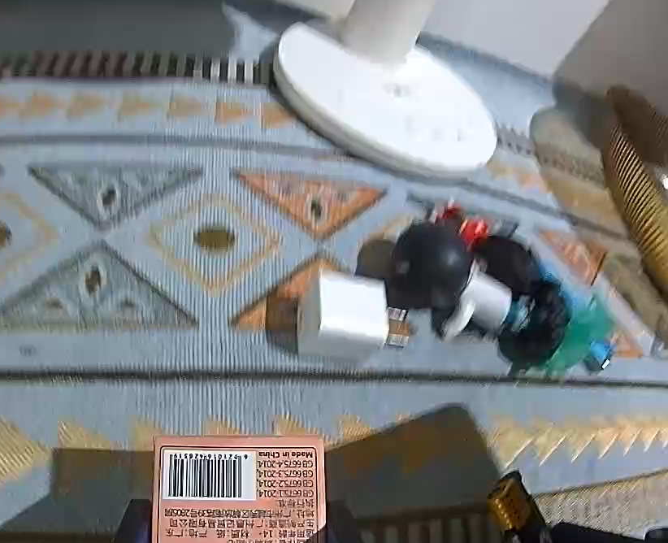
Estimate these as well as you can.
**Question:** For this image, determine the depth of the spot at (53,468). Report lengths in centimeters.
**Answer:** Approx. 14.0cm.

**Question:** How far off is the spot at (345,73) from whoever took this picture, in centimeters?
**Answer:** Approx. 30.8cm.

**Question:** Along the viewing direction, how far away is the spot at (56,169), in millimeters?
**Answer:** Approx. 211mm.

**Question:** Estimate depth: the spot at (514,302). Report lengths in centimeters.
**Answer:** Approx. 23.6cm.

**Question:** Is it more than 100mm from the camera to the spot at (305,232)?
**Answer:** Yes.

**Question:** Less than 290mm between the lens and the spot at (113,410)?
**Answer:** Yes.

